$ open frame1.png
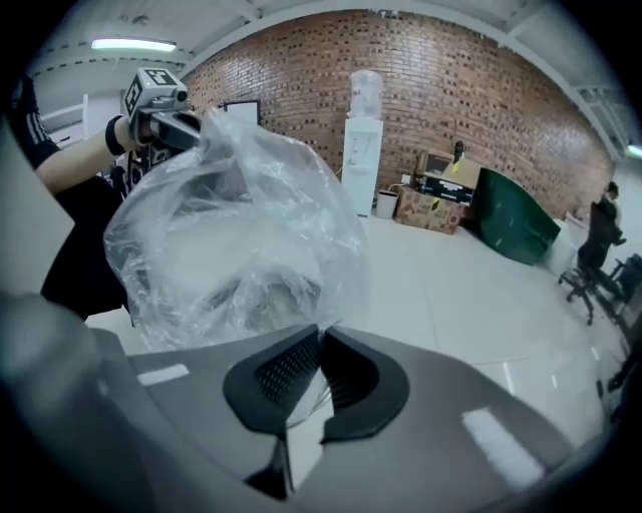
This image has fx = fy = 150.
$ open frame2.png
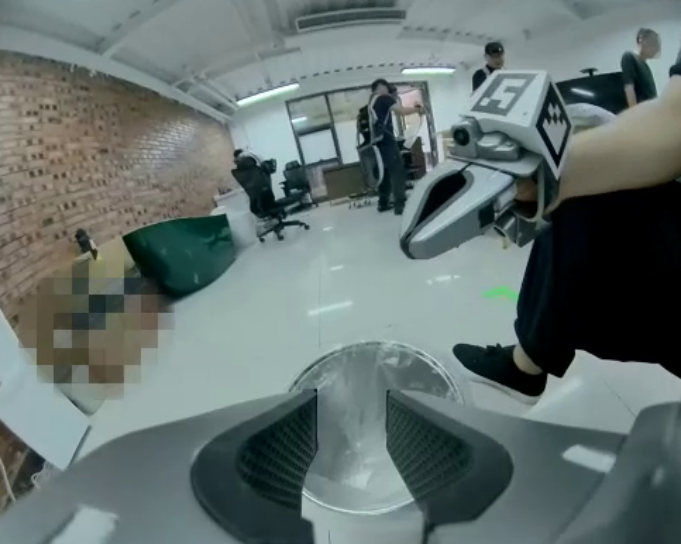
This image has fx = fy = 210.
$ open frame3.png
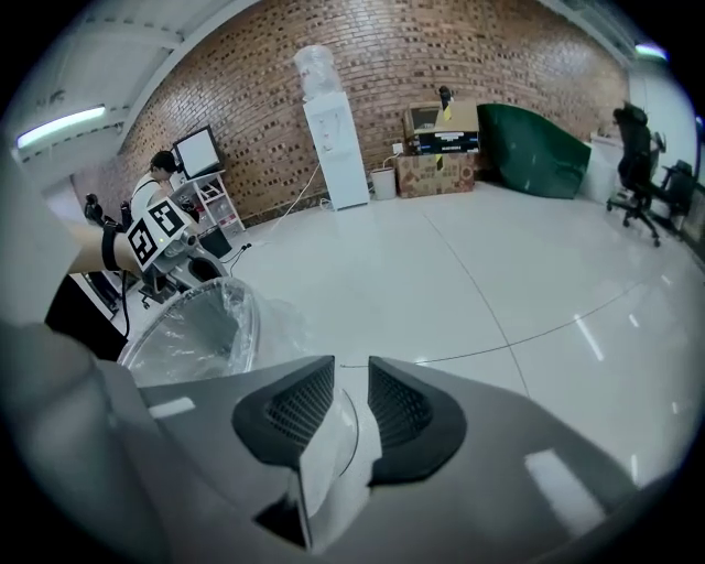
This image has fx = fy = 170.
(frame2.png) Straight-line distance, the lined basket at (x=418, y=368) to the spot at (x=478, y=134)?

about 0.30m

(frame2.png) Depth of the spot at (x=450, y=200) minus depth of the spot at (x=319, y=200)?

about -4.91m

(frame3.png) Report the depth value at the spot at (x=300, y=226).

about 1.26m

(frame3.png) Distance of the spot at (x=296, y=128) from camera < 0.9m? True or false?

false

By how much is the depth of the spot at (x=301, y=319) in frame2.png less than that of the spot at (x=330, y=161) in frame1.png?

0.63m

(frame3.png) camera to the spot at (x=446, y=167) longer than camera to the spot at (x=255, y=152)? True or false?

false

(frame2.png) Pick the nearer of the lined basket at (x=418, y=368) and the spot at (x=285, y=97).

the lined basket at (x=418, y=368)

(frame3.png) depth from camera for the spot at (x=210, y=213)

about 1.34m

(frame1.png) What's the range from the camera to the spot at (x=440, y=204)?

about 1.11m

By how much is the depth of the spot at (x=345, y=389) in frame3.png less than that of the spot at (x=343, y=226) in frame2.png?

2.16m

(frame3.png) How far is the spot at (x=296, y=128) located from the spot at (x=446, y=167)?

about 1.37m

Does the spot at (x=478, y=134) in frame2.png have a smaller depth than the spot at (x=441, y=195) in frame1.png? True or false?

true

